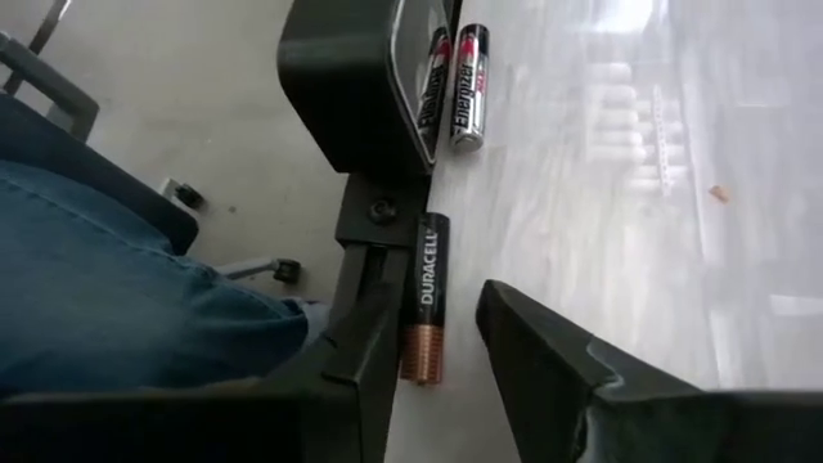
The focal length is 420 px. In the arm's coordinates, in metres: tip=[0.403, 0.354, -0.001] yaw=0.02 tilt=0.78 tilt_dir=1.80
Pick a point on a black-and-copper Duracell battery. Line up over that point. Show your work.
Black-and-copper Duracell battery: pixel (421, 371)
Going straight down, the gripper lands at: (450, 302)
Offset right in the image ≈ -0.005 m
Offset up in the image ≈ -0.018 m
Image right, in the arm's axes = (cos(yaw), sin(yaw)) = (cos(0.02), sin(0.02)) = (1.000, 0.020)
Image up, in the arm's axes = (-sin(yaw), cos(yaw)) = (-0.020, 1.000)
Move = offset right × image right + offset up × image up = -0.005 × (1.000, 0.020) + (-0.018) × (-0.020, 1.000) = (-0.005, -0.018) m
Goal = tip + move = (0.403, 0.354) + (-0.005, -0.018) = (0.398, 0.336) m
Distance to move = √((-0.005)² + (-0.018)²) = 0.019 m
Lined up before the move (within 0.02 m)? 0.019 < 0.02, so yes
